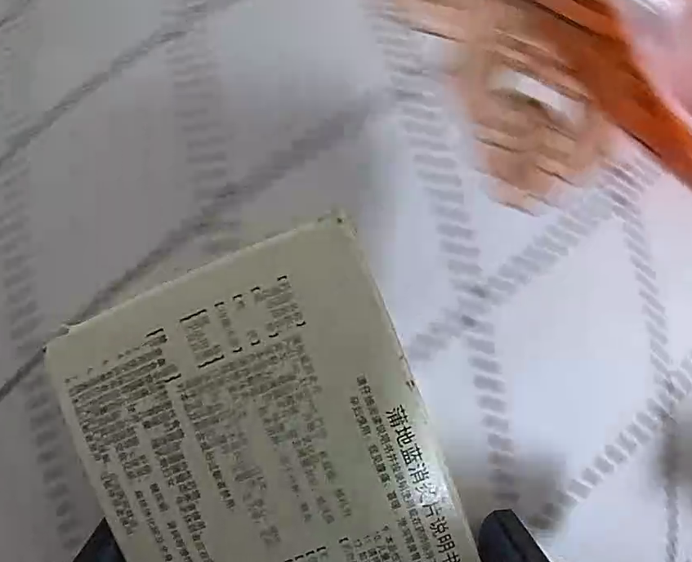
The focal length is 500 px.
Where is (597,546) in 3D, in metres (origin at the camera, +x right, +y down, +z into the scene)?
(0.060, 0.058, 0.094)

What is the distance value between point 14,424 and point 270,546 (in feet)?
0.216

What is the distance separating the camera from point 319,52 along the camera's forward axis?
0.360 ft

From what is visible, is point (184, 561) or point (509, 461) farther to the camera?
point (509, 461)

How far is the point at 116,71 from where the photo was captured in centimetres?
10.3

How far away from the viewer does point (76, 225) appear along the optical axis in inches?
3.84

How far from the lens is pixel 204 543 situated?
0.068 metres

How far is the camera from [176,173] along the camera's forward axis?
3.96 inches

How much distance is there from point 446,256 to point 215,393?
0.056 meters

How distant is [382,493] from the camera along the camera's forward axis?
0.240 feet

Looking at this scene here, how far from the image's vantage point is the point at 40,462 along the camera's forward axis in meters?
0.088

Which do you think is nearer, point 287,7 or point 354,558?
point 354,558

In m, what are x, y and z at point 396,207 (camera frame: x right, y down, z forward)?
(0.011, -0.016, 0.105)

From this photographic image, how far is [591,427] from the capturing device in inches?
3.92

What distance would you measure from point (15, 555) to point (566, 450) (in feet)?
0.416

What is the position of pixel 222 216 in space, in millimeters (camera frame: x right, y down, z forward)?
(-25, -14, 101)

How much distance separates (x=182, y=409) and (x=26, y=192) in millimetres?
68

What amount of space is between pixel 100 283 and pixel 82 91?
0.048m

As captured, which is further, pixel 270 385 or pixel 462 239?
pixel 462 239

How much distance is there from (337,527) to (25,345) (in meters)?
0.077

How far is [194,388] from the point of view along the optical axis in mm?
73
